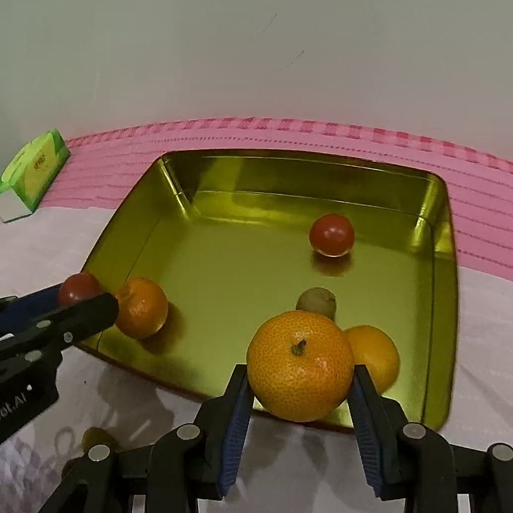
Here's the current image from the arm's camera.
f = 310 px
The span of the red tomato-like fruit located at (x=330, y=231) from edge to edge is 3.0cm.
